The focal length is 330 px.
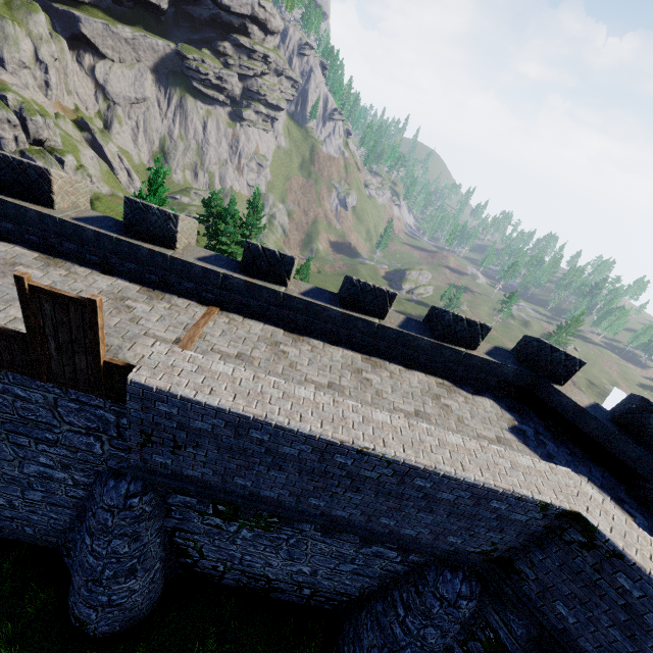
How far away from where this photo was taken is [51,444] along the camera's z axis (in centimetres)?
701

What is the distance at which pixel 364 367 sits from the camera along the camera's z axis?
8875 mm

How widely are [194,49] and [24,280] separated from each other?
8876cm

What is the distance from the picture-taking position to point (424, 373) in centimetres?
962

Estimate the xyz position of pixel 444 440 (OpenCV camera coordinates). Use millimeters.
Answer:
(2240, 2163, 6207)

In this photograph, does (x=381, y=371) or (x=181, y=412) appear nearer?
(x=181, y=412)

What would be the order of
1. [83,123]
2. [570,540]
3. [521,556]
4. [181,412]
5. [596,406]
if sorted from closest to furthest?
1. [181,412]
2. [570,540]
3. [521,556]
4. [596,406]
5. [83,123]

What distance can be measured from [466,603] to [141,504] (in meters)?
8.08

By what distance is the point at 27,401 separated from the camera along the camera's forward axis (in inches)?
248

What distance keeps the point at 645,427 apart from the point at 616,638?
488 centimetres

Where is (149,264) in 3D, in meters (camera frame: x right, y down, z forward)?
(-4.54, -1.58, 8.38)

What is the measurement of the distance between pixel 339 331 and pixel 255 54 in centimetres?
8990

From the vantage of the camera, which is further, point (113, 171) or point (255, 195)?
point (113, 171)

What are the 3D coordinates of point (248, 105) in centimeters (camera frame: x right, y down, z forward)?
(-1896, -5366, 7931)

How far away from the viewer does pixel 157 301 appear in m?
8.26

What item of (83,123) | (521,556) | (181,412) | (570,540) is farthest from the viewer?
(83,123)

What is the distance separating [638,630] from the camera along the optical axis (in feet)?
18.2

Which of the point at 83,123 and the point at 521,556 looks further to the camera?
the point at 83,123

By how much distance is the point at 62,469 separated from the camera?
297 inches

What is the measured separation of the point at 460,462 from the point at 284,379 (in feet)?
13.1

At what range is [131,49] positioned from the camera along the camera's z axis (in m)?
63.9

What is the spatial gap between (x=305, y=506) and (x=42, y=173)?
376 inches

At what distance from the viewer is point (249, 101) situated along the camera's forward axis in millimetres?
78938
